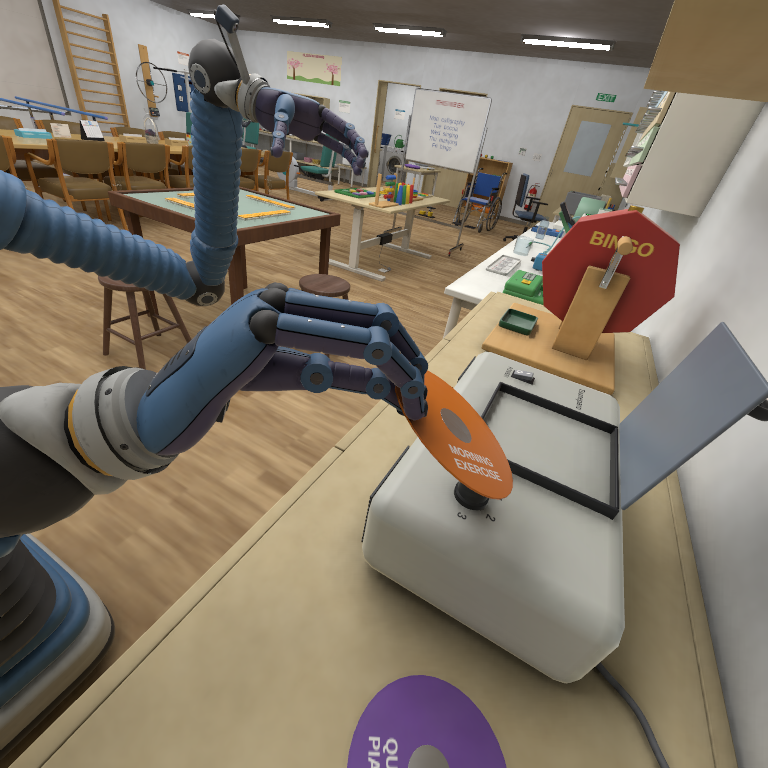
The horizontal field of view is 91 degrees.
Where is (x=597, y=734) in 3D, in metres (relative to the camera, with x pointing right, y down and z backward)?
(0.174, 0.285, -0.305)

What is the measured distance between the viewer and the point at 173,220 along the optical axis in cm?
186.2

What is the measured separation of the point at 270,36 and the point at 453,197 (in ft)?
18.380

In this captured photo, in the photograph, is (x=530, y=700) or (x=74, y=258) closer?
(x=530, y=700)

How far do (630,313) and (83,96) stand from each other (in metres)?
10.330

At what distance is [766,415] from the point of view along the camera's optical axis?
285 millimetres

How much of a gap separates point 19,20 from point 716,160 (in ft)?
32.901

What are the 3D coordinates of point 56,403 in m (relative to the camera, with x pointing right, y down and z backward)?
(-0.172, 0.010, -0.197)

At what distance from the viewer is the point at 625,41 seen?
4962mm

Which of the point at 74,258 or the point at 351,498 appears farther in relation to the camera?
the point at 74,258

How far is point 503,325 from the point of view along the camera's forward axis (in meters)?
0.918

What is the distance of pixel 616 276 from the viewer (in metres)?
0.744

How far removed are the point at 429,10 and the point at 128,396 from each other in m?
7.122

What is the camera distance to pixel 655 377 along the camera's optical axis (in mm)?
864

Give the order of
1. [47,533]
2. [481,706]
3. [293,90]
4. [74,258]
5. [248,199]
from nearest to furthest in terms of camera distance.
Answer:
1. [481,706]
2. [74,258]
3. [47,533]
4. [248,199]
5. [293,90]

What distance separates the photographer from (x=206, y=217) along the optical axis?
2.588ft

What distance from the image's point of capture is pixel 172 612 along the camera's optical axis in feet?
1.105

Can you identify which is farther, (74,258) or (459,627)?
(74,258)

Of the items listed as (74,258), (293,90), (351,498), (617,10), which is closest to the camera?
(351,498)

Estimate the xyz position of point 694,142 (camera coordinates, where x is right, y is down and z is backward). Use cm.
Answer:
(85.2, -66.3, -102.8)

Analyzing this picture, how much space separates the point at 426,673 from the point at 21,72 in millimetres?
10212

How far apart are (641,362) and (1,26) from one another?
33.147ft

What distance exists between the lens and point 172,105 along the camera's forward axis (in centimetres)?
850.8
